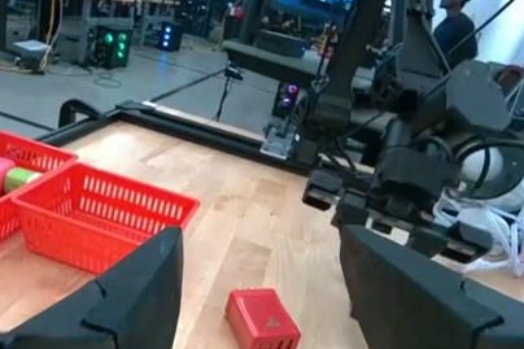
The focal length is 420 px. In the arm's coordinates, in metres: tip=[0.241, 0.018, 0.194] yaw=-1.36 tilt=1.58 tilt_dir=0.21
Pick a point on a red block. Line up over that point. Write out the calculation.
Red block: at (262, 324)
Where the gripper would land: below the image
Gap right in the image ≈ 0.066 m
Gap up in the image ≈ 0.182 m
Image right, in the arm's axes = (cos(yaw), sin(yaw)) = (cos(-1.36), sin(-1.36)) = (0.209, -0.978)
Image up, in the arm's axes = (-sin(yaw), cos(yaw)) = (0.978, 0.209)
Move = gap right · image right + gap up · image up = 0.066 · (0.209, -0.978) + 0.182 · (0.978, 0.209) = (0.192, -0.027) m
Target = tip + move = (0.241, 0.018) + (0.192, -0.027) = (0.433, -0.009) m
Distance to move = √(0.192² + (-0.027)²) = 0.194 m
Lined up to begin with (within 0.02 m)? 0.194 ≥ 0.02, so no
